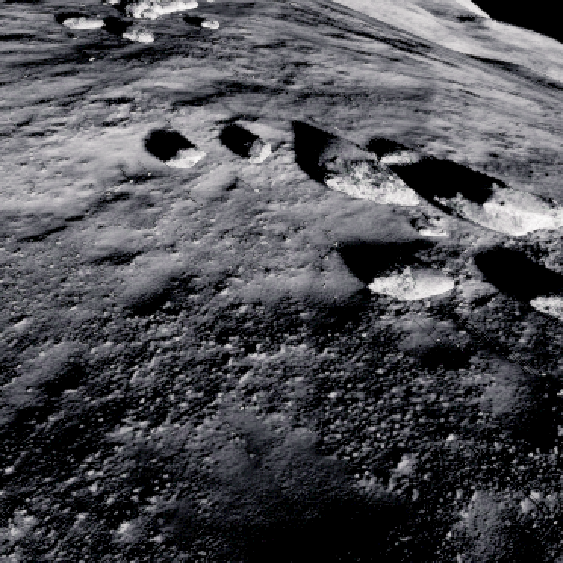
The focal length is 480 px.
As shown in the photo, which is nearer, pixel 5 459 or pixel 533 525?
pixel 5 459

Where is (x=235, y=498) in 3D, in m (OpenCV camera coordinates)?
(-0.42, 1.82, 4.33)

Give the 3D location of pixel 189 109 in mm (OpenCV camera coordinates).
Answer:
(-1819, -3410, 9105)

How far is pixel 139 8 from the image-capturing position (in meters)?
12.5

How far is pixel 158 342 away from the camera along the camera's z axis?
17.9ft

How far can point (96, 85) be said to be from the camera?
9339mm

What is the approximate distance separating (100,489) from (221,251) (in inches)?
135

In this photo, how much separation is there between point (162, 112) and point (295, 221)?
3.78 m

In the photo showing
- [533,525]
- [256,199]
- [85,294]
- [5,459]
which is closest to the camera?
[5,459]

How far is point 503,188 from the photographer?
816 cm

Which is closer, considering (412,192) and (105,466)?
(105,466)

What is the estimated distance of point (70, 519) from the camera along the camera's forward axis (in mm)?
3987

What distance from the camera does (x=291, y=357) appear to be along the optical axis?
18.3 ft

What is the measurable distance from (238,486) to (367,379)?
72.1 inches

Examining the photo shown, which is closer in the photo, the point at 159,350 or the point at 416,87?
the point at 159,350

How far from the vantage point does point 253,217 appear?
7376 millimetres

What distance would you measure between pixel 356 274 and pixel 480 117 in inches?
318

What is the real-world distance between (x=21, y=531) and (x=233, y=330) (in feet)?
9.20

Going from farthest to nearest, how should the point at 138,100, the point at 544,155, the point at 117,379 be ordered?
the point at 544,155 → the point at 138,100 → the point at 117,379

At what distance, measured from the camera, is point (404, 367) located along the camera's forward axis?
5706mm

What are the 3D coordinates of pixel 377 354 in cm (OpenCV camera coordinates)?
(104, 79, 578)

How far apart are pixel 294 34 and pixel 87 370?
41.2ft

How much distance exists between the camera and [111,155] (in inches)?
314
